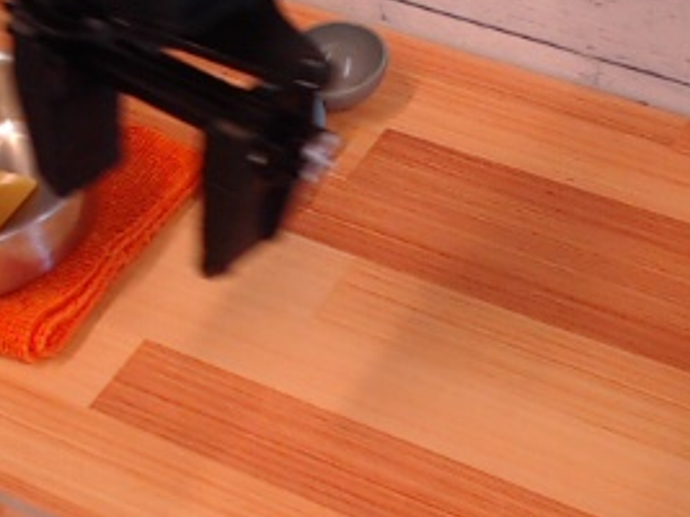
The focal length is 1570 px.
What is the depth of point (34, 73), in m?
0.400
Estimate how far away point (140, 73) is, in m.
0.391
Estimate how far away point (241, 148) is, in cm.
36.9
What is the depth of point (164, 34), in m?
0.369
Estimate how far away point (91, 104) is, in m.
0.419
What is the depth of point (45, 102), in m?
0.403
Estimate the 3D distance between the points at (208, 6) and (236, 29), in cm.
1.0
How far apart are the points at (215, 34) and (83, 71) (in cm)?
5.1
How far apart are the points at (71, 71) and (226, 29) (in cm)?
5.6
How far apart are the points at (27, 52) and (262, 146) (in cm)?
7.1
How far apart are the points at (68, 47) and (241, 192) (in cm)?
6.4
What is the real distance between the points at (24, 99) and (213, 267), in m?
0.067
